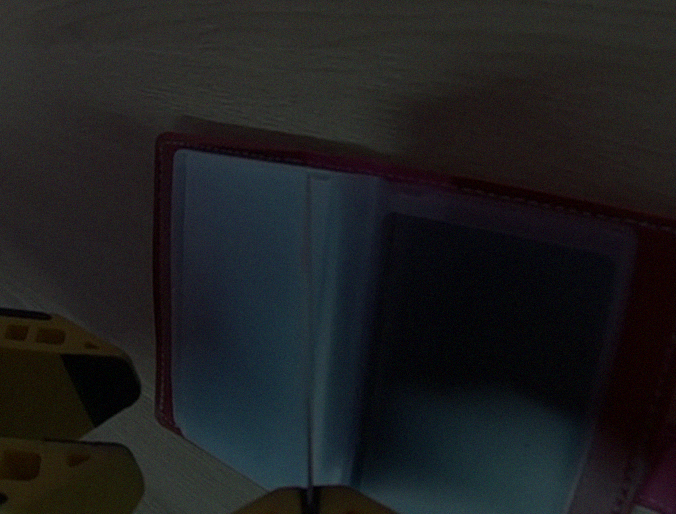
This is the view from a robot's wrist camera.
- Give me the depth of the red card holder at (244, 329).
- ~0.163 metres
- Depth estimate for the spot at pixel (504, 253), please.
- ~0.116 metres
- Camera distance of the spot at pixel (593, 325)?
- ~0.106 metres
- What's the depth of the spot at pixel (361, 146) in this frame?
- ~0.142 metres
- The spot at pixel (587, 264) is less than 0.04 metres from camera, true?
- no
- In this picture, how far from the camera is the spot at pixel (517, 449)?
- ~0.118 metres
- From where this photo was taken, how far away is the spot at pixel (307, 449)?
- ~0.146 metres
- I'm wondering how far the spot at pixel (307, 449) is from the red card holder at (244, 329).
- ~0.038 metres
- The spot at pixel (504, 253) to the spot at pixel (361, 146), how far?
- ~0.047 metres
